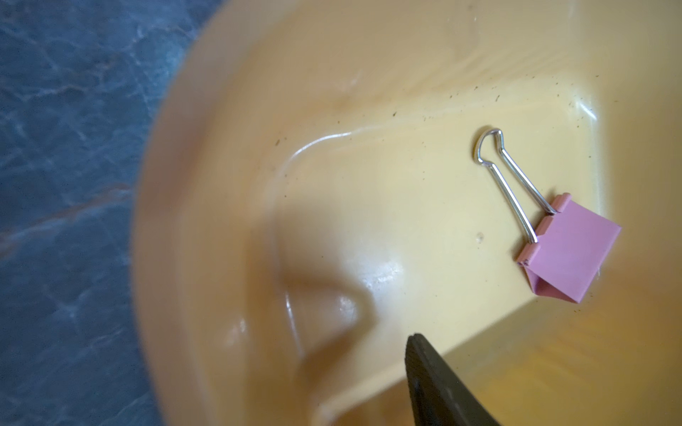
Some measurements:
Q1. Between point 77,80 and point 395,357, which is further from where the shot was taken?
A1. That's point 395,357.

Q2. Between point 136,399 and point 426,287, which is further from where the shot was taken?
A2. That's point 426,287.

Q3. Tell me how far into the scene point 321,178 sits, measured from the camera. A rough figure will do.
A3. I'd say 10 cm.

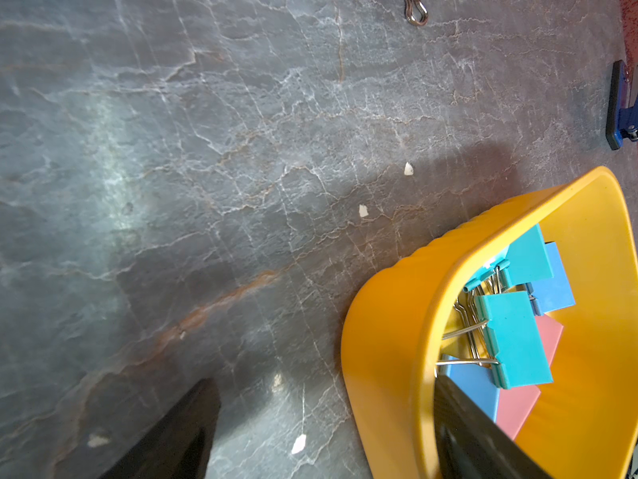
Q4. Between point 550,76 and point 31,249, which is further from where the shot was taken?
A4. That's point 550,76.

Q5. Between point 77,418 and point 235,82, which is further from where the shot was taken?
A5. That's point 235,82.

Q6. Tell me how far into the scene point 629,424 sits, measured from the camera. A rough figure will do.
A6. I'd say 18 cm.

